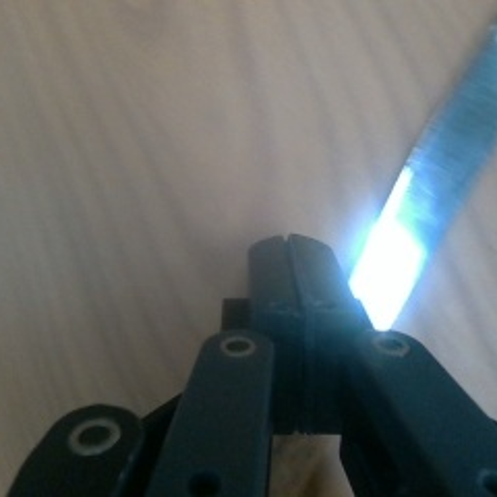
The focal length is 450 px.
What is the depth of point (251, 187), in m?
0.115
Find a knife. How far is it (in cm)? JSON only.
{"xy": [446, 162], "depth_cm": 11.2}
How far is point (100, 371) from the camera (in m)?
0.112
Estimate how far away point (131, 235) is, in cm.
11.6
